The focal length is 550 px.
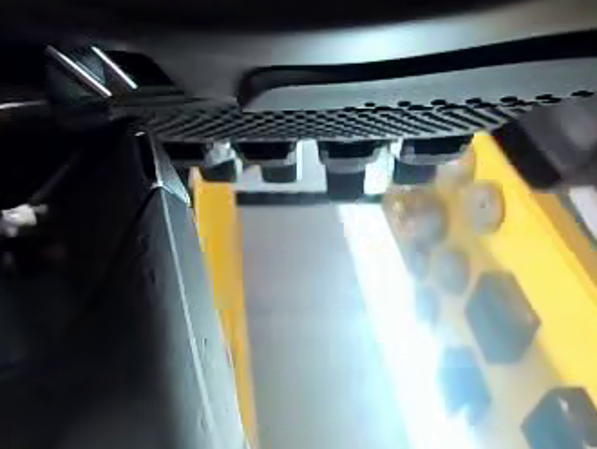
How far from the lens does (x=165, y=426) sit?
0.213 ft

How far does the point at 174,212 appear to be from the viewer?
7.6 centimetres

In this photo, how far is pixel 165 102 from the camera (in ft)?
0.23

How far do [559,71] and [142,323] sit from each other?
55 millimetres

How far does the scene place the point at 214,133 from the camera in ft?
0.28

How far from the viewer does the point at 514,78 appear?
0.216 ft

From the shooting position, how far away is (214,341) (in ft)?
0.29

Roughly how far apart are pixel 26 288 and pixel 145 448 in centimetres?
2.5

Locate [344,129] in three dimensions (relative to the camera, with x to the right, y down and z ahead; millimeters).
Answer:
(7, -15, 87)

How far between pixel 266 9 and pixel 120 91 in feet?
0.09

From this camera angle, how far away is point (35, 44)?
0.06m

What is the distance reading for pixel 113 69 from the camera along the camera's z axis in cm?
6.5

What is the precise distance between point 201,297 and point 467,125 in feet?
0.16

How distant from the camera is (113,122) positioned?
0.07 meters

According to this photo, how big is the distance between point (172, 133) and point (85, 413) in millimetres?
45

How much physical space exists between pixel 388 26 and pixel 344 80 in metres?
0.01

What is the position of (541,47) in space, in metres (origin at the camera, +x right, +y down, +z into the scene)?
(0.025, -0.018, 0.059)

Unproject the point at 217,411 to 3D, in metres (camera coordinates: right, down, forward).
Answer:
(-0.013, 0.030, 0.086)
